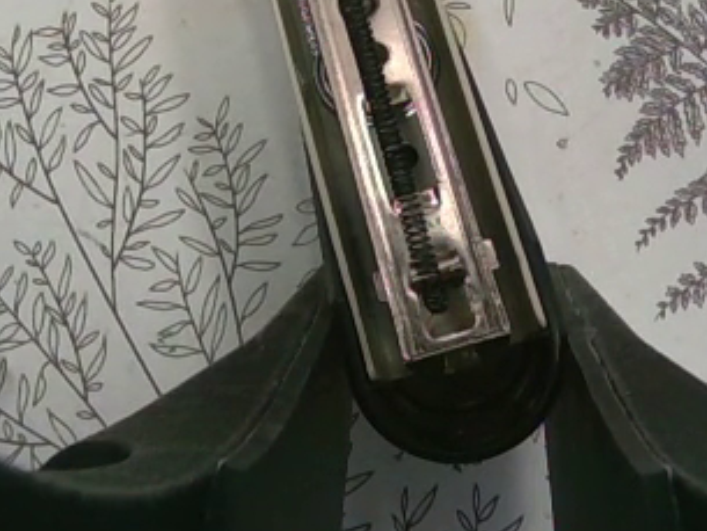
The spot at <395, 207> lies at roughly 4.7 inches from the camera.
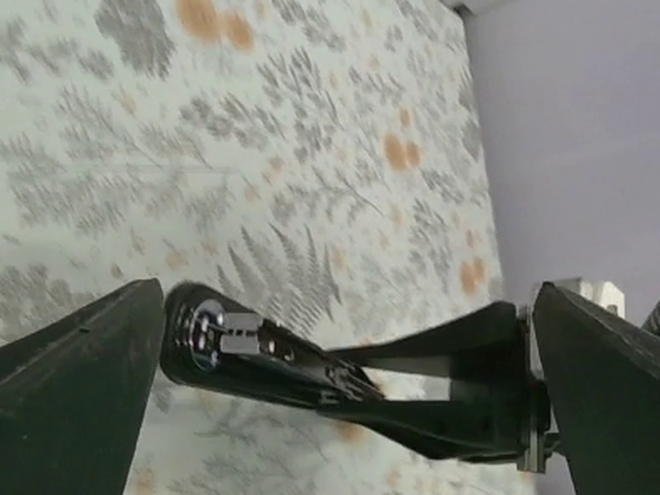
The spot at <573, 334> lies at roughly 4.9 inches from the camera.
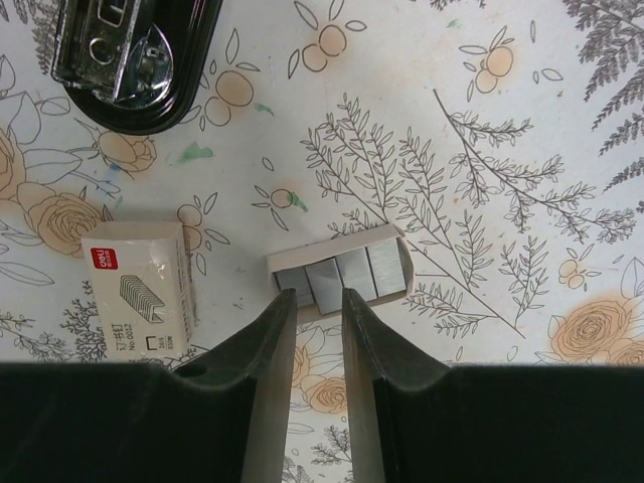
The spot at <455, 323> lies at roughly 7.7 inches from the camera.
